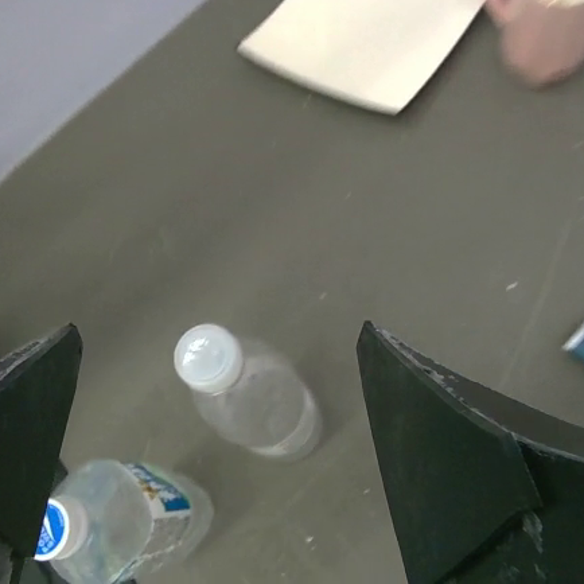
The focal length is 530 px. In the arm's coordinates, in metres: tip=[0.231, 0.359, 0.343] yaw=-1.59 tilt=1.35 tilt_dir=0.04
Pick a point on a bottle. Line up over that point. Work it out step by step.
Bottle: at (252, 396)
Spot straight below the gripper: (327, 464)
Error right in the picture: about -0.022 m
Error up in the picture: about 0.018 m
Picture right, in the arm's axes = (cos(yaw), sin(yaw)) = (cos(-1.59), sin(-1.59)) = (-0.019, -1.000)
Picture up, in the arm's axes = (-sin(yaw), cos(yaw)) = (1.000, -0.019)
Move = error right * picture right + error up * picture up = -0.022 * (-0.019, -1.000) + 0.018 * (1.000, -0.019) = (0.018, 0.022) m
Target = tip + move = (0.231, 0.359) + (0.018, 0.022) = (0.249, 0.381) m
Length of the move = sqrt(0.018^2 + 0.022^2) = 0.028 m
Lined up before the move (within 0.02 m)? 0.028 >= 0.02, so no
